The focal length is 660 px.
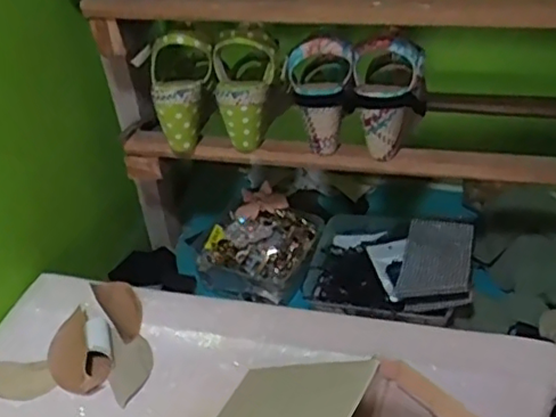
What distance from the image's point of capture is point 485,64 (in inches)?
41.72

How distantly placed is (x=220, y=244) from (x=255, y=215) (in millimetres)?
82

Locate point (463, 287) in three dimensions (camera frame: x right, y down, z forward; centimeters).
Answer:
(22.7, 9.7, 80.7)

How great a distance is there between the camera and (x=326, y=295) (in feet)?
2.951

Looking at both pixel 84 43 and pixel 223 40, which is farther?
pixel 84 43

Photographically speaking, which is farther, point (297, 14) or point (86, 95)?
point (86, 95)

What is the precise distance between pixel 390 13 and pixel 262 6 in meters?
0.141

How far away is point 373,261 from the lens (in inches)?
36.51

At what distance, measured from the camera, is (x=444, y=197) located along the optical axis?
114.1cm

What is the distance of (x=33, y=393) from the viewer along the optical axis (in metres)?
0.710

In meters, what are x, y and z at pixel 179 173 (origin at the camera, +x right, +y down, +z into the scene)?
(-0.170, -0.060, 1.139)

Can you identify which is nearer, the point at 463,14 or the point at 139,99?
the point at 463,14

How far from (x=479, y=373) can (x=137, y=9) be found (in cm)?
55.4

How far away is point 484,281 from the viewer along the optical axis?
3.125 feet

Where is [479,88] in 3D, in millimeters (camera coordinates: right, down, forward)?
(358, -214, 1170)

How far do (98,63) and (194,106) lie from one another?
19.4 cm

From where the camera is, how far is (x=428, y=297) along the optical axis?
834mm

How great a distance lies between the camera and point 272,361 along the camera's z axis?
709 mm

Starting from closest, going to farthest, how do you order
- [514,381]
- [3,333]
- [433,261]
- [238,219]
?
[514,381]
[3,333]
[433,261]
[238,219]

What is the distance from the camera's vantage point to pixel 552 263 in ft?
3.166

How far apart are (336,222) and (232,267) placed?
0.181m

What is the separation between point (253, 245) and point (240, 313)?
0.225 m

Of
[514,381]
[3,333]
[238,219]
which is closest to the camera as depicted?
[514,381]
